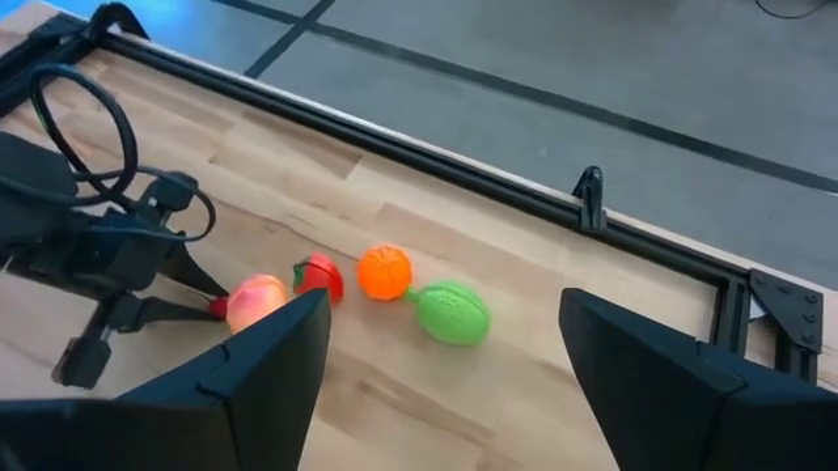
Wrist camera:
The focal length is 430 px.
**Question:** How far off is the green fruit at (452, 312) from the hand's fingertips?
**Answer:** roughly 260 millimeters

